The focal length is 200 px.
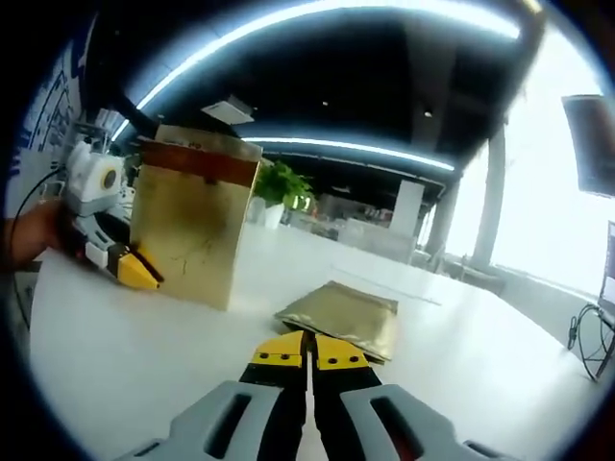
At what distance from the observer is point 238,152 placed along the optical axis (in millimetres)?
163

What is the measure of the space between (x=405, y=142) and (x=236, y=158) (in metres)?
4.14

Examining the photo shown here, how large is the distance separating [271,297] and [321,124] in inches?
161.45

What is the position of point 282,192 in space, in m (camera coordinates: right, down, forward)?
(-0.151, -0.191, 0.875)

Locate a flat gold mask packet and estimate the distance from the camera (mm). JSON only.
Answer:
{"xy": [341, 319], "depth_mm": 200}

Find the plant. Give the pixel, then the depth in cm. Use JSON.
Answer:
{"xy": [280, 186], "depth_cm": 86.5}

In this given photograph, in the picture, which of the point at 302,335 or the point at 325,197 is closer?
the point at 302,335

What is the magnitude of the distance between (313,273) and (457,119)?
3.26 meters

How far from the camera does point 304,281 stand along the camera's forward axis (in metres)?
0.35

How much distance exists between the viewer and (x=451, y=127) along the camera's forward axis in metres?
2.40

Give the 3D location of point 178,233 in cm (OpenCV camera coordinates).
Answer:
(-12.9, -0.2, 16.0)

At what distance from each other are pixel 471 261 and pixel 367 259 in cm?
210.7

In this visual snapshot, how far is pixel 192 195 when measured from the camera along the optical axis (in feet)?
0.52

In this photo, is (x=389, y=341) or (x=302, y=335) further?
(x=389, y=341)

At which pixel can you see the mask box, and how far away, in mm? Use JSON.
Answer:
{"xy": [192, 227], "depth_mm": 163}

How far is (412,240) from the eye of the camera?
1075 mm

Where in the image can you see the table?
[126,354]

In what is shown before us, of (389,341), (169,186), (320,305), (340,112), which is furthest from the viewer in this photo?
(340,112)

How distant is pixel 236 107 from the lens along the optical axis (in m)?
3.14

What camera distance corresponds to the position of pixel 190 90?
2.68 m

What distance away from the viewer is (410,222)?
5.09 meters
